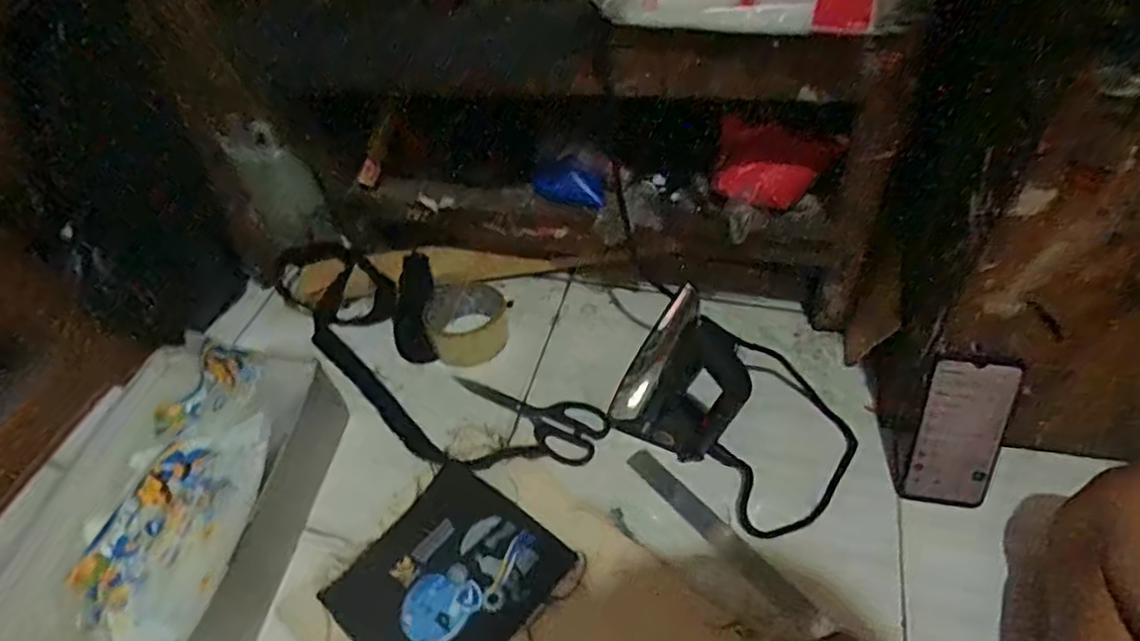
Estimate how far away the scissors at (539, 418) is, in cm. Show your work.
Edges: (459, 383), (606, 413)
True size across the view ≈ 16.9 cm
Size in pixels = √((606 − 459)² + (413 − 383)²) = 150 px
Focal length ≈ 680 px
Depth = focal length × true size / size in pixels = 680 × 16.9 / 150 = 76.6 cm
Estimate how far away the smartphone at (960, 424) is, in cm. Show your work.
Edges: (987, 363), (942, 504)
True size across the view ≈ 13.5 cm
Size in pixels = √((987 − 942)² + (504 − 363)²) = 148 px
Depth = focal length × true size / size in pixels = 680 × 13.5 / 148 = 62.0 cm
